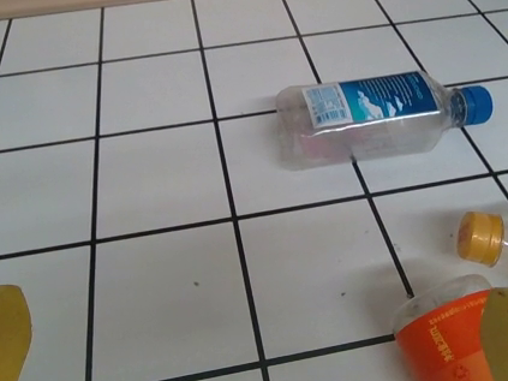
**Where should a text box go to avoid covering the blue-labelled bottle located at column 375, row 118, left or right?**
Left.

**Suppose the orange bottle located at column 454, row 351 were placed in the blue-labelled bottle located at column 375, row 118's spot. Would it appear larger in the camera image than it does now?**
No.

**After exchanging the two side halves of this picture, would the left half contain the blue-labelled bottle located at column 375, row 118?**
Yes.

